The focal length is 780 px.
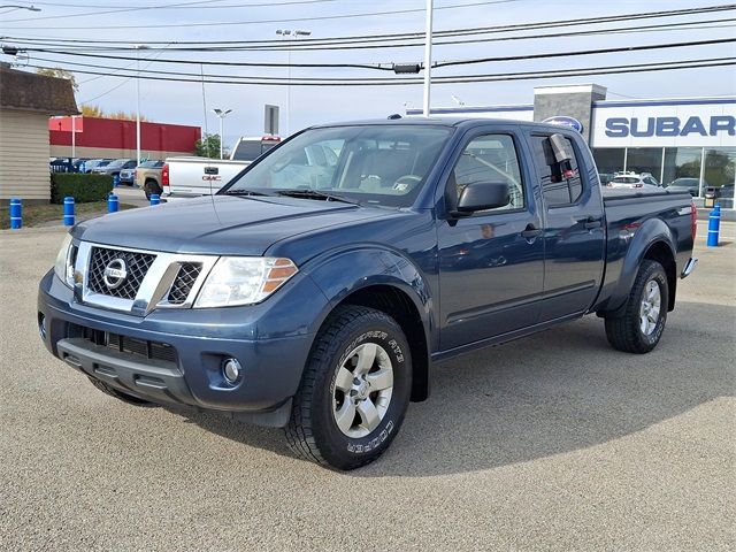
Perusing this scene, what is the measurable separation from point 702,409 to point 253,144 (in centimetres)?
1731

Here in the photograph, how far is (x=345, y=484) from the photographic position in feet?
12.6

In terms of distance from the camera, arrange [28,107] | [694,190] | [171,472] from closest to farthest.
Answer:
[171,472] → [28,107] → [694,190]

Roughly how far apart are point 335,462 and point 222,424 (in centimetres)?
102

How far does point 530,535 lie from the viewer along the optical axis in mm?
3373

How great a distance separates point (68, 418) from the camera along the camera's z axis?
4695mm

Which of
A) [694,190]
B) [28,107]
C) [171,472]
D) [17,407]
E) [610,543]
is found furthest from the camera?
[694,190]

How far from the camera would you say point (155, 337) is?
357 centimetres

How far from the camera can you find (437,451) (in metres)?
4.31

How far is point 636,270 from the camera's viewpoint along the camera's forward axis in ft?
21.2

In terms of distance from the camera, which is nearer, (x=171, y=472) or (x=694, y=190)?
(x=171, y=472)

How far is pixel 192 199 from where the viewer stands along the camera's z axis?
508cm

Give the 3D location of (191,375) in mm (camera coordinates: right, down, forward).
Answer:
(-795, 448, 3525)

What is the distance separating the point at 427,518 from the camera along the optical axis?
349cm

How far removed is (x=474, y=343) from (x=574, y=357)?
2054 millimetres

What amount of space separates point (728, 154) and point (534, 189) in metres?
33.2

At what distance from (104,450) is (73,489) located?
51 centimetres

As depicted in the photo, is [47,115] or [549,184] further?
[47,115]

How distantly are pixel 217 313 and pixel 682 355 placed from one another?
4.74 metres

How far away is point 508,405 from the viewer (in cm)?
518

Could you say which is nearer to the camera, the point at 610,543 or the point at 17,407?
the point at 610,543

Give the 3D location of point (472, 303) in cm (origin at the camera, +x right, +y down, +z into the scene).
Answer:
(63, 16, 472)

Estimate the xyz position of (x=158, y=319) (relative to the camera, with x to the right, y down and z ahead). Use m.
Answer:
(-0.96, 0.20, 3.59)
